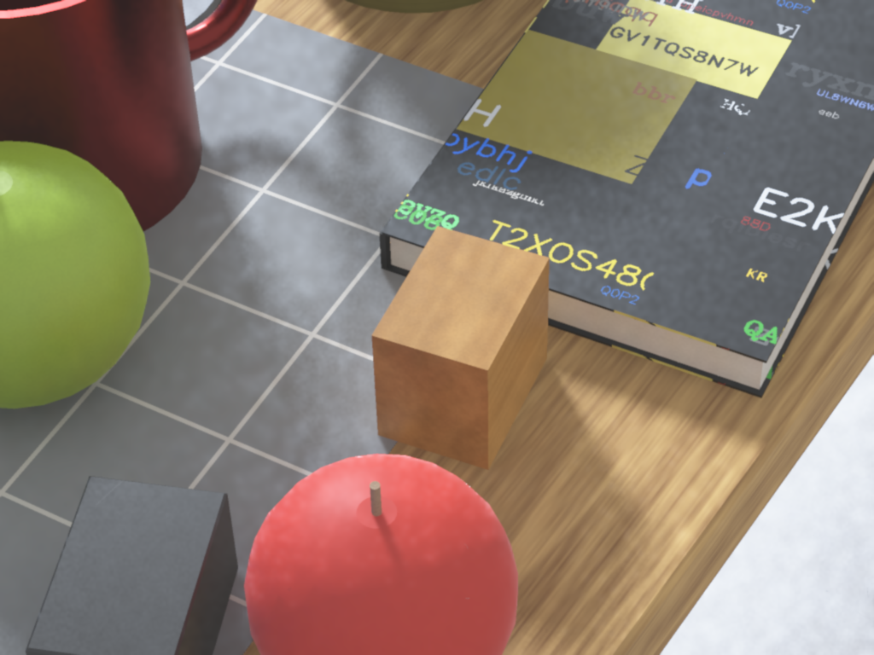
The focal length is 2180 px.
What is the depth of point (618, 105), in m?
0.682
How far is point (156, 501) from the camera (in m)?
0.555
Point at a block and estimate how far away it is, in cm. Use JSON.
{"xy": [461, 346], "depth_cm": 57.8}
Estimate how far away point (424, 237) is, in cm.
64.3
